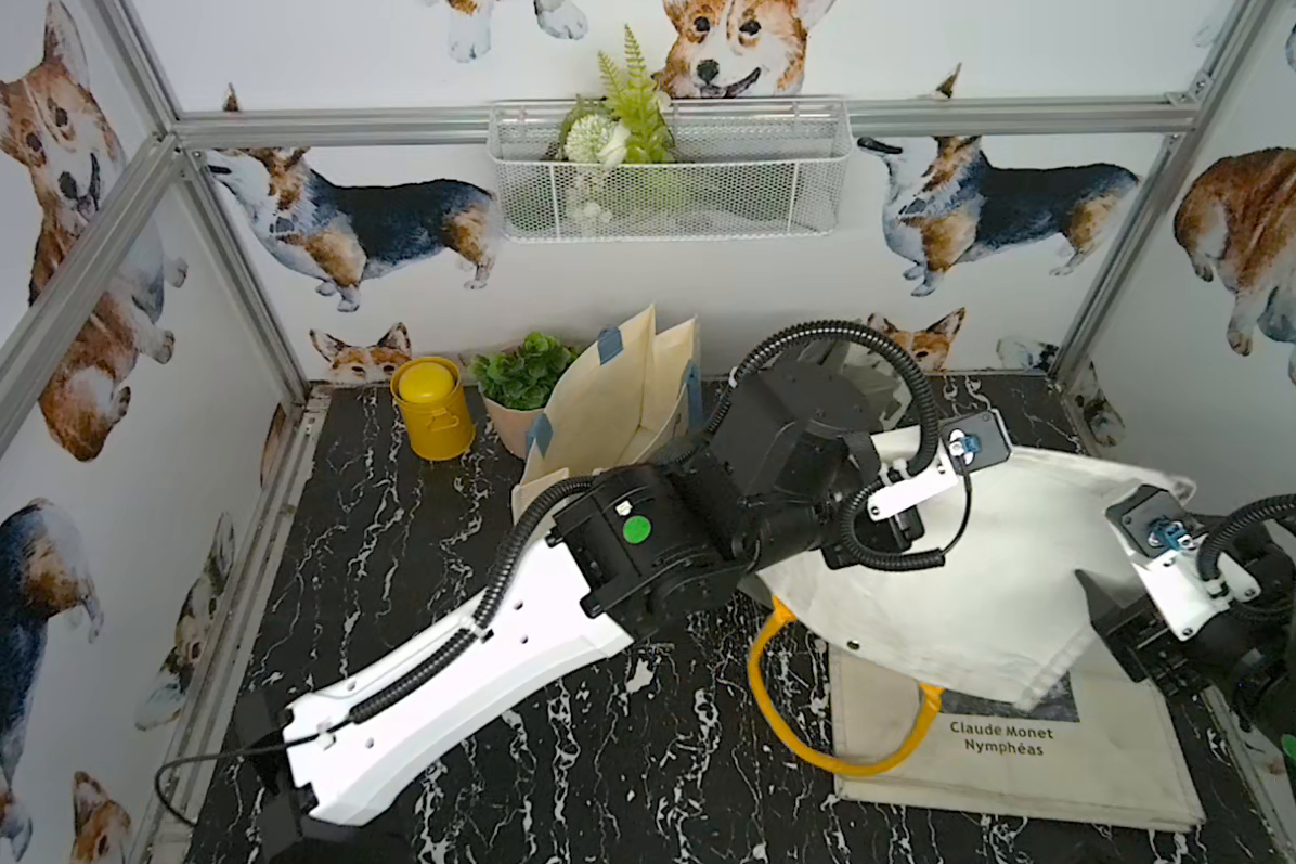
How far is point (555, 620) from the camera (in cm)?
40.7
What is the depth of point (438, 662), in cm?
41.3
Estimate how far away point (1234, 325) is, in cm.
93.7
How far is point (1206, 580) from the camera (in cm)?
44.3
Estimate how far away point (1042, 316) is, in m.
1.202
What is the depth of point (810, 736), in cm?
89.2
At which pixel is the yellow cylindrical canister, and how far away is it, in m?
(437, 416), 1.081 m
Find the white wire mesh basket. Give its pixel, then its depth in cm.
(735, 170), 86.3 cm
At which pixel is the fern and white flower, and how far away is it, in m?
(605, 133), 0.840 m
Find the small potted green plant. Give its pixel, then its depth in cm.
(516, 385), 104.5 cm
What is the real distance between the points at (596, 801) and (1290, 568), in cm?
64.6
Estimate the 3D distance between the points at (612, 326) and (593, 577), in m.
0.593
